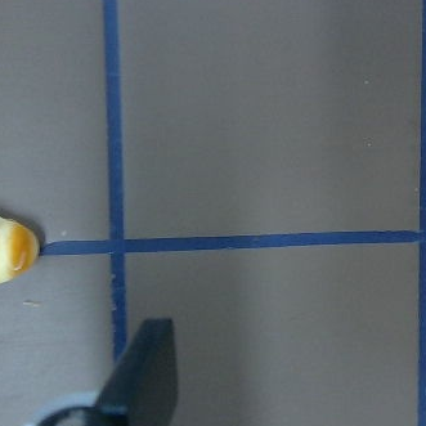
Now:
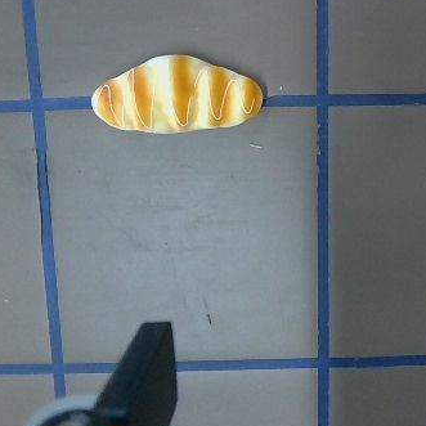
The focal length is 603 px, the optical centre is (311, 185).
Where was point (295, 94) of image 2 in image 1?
[83, 240]
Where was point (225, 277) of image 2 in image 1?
out of view
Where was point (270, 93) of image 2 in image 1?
[51, 239]
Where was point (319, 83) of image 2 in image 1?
[113, 227]
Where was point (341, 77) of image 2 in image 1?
[139, 221]
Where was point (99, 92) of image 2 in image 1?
out of view
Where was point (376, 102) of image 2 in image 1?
[181, 247]
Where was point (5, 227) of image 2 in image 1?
out of view
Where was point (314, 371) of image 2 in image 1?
out of view
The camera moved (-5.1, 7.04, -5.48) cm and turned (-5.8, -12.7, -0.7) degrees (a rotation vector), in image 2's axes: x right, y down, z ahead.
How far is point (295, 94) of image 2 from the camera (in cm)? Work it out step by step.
Match in image 1: (83, 240)
Lens distortion: small
Without the rotation = (83, 240) rotated by (5.8, 12.7, 0.7) degrees = (227, 175)
Shift in y = 175 − 94 = 81 px
Pixels from centre = 175 − 185 = -10 px
Depth = (focal length × move down − pixels from centre × move ahead) / shift = (603 × 7.04 − (-10) × (-5.48)) / 81 = (4245.12 − 54.8) / 81 = 4190.32 / 81 = 51.7 cm
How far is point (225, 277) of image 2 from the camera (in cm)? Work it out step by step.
Match in image 1: out of view, so can't triangulate
Depth by eye ≈ 53.6 cm
